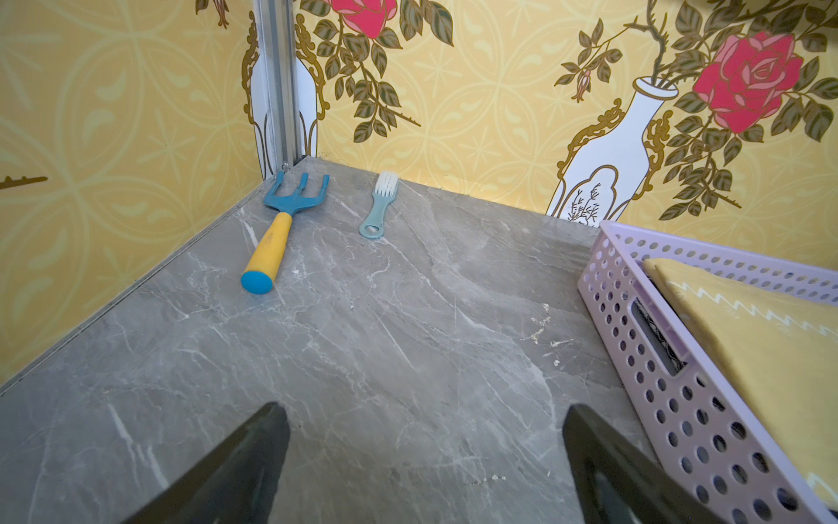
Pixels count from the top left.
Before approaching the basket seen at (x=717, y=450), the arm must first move 17.5 cm to the right and 8.7 cm down.
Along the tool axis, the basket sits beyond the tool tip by 4.3 cm.
